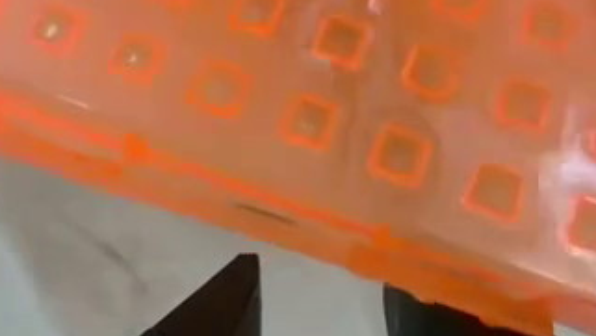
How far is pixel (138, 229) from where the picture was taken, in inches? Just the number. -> 6.4
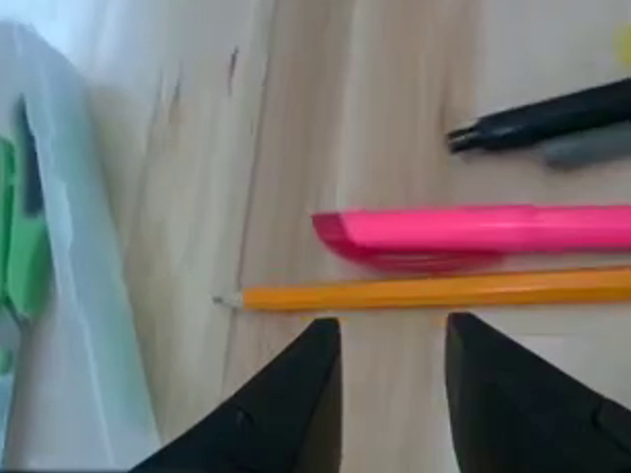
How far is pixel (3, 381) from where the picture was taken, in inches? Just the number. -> 10.0
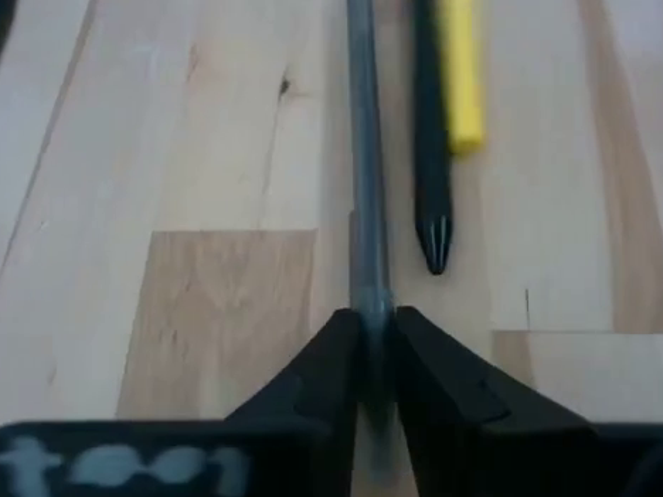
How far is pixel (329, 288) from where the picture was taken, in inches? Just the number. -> 3.8
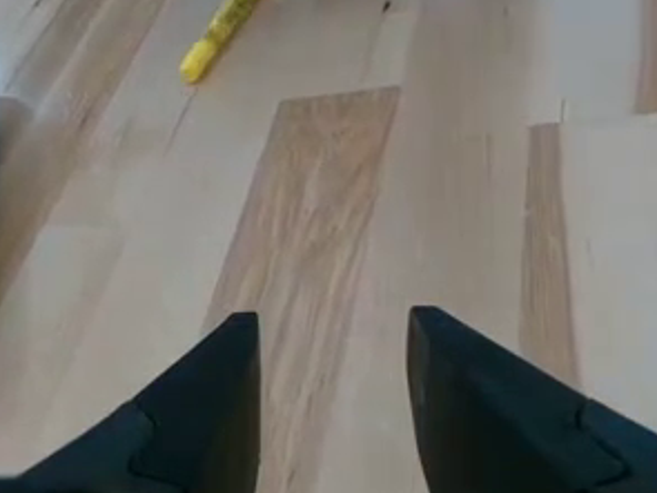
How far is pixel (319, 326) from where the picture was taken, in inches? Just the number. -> 7.9
